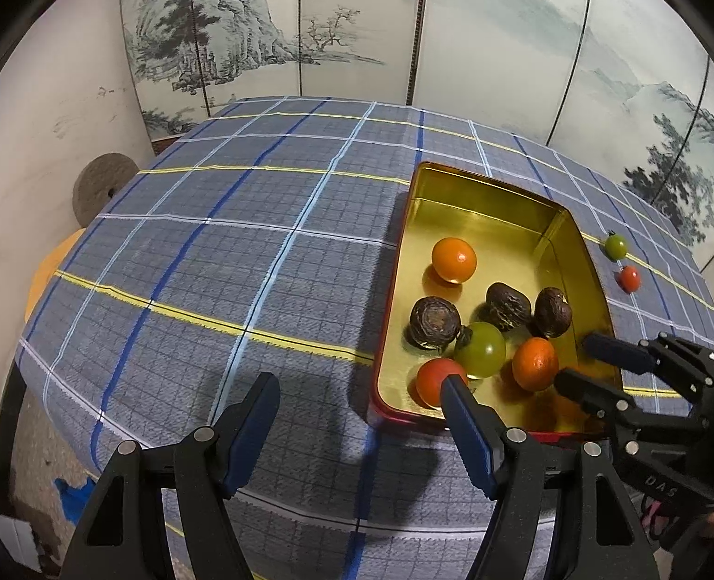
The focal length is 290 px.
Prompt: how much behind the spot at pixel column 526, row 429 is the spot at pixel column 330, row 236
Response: ~10.0 cm

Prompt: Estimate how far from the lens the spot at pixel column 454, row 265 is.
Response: ~20.6 cm

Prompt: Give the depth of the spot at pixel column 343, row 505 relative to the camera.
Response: ~12.8 cm

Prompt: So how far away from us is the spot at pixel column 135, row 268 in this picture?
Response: ~22.5 cm

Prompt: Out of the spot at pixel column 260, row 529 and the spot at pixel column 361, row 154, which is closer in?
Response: The spot at pixel column 260, row 529

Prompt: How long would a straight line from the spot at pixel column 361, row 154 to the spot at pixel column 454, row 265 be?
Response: ~23.2 cm

